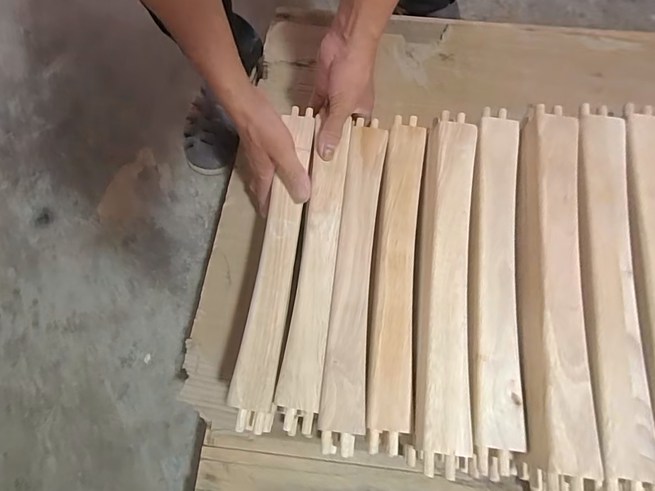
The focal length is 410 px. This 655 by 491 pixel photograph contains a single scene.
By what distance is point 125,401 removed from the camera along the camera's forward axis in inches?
23.88

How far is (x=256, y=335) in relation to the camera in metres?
0.445

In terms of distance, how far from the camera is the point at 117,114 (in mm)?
775

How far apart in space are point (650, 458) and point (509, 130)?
358mm

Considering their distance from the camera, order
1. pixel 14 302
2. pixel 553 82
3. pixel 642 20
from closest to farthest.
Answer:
pixel 14 302 → pixel 553 82 → pixel 642 20

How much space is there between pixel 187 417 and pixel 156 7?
54.7cm

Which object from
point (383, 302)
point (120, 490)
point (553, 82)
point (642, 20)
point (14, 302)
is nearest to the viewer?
point (383, 302)

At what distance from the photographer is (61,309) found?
0.646m

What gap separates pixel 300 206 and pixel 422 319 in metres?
0.195

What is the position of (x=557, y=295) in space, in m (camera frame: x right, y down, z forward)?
(0.222, 0.049, 0.418)

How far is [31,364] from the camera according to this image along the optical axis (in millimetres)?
616

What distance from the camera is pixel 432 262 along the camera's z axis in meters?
0.457

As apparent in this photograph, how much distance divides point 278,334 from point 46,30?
2.951 feet

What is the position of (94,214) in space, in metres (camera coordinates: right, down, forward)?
(-0.430, -0.057, 0.712)

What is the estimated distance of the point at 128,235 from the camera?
699 millimetres

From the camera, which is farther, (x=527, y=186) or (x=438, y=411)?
(x=527, y=186)

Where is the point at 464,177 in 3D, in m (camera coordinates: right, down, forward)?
(0.156, -0.078, 0.487)

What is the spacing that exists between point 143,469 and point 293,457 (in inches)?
9.84

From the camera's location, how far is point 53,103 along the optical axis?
785 mm

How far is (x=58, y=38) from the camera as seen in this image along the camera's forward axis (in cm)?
84.7

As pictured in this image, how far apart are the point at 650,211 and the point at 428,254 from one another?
226mm

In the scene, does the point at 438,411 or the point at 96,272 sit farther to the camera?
the point at 96,272

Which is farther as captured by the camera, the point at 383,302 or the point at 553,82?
the point at 553,82
